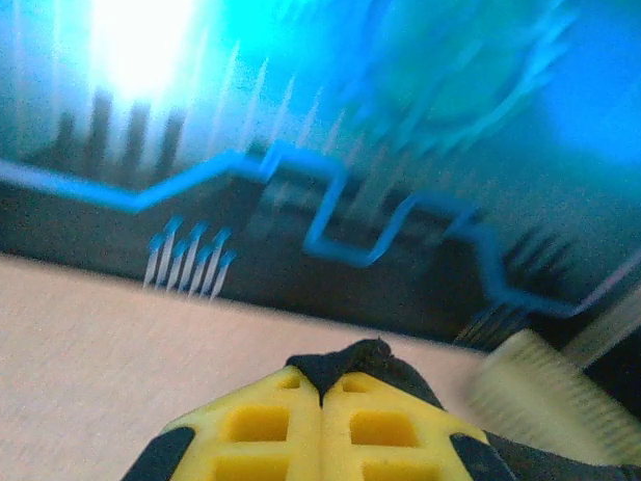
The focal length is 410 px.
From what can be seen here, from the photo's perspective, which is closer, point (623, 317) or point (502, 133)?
point (502, 133)

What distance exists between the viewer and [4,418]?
1.424 feet

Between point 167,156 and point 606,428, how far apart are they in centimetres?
87.7

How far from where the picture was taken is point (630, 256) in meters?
0.742

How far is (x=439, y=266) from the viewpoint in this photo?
2.325ft

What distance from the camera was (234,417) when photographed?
0.226ft

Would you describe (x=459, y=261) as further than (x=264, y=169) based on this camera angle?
Yes

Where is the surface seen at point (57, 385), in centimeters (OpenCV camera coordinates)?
(-31.8, 17.6, 48.0)

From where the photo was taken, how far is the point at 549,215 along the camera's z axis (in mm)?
665

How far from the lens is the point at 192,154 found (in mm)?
537

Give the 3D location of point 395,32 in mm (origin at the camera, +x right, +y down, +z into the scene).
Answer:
(88, -245, 475)

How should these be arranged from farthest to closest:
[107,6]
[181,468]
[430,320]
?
1. [430,320]
2. [107,6]
3. [181,468]

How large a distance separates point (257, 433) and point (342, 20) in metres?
0.484

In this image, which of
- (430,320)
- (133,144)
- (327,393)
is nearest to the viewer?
(327,393)

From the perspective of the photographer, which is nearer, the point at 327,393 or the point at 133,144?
the point at 327,393

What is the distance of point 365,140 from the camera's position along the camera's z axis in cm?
55.3

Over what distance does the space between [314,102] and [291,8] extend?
10.9 cm

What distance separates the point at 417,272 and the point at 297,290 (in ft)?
0.694

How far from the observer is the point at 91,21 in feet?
1.419

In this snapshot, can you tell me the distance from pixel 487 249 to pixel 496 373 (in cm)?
28.0

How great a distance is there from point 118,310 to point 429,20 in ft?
1.880

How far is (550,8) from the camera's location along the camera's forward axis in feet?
1.564

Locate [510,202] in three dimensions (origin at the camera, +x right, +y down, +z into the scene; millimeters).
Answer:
(301, -61, 641)
